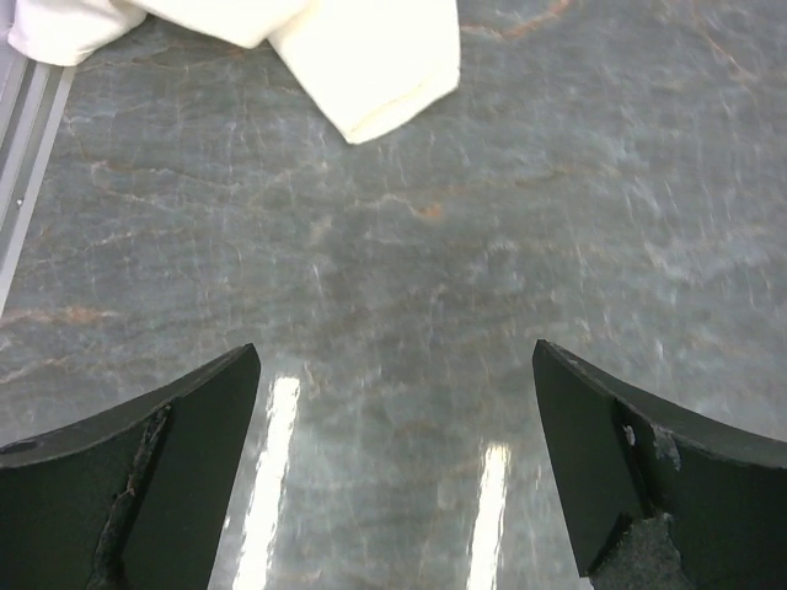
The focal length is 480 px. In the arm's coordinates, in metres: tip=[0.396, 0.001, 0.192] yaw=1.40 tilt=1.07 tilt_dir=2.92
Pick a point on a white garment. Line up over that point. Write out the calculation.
White garment: pixel (373, 60)
Going straight down, the gripper lands at: (373, 374)
Error right in the picture: about -0.003 m
Error up in the picture: about 0.215 m
Picture right, in the arm's axes = (cos(yaw), sin(yaw)) = (cos(1.40), sin(1.40)) = (0.170, 0.985)
Picture up, in the arm's axes = (-sin(yaw), cos(yaw)) = (-0.985, 0.170)
Move = error right * picture right + error up * picture up = -0.003 * (0.170, 0.985) + 0.215 * (-0.985, 0.170) = (-0.212, 0.034) m
Goal = tip + move = (0.396, 0.001) + (-0.212, 0.034) = (0.184, 0.035) m
Length of the move = sqrt((-0.212)^2 + 0.034^2) = 0.215 m
Lined up before the move (within 0.02 m)? 0.215 >= 0.02, so no
